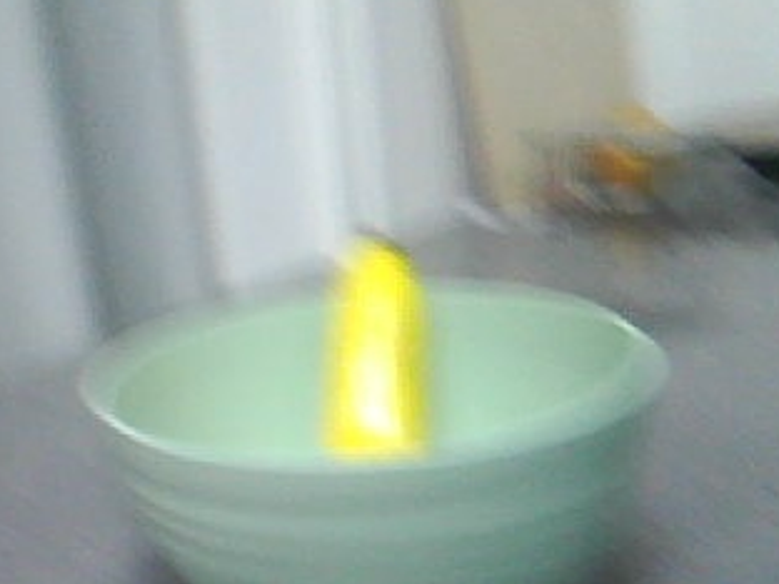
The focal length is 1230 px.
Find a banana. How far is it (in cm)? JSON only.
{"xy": [378, 328], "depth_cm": 49.9}
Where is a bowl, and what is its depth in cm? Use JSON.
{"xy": [433, 552], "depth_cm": 35.7}
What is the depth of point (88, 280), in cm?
85.6
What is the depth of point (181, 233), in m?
0.92
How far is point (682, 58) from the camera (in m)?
1.09
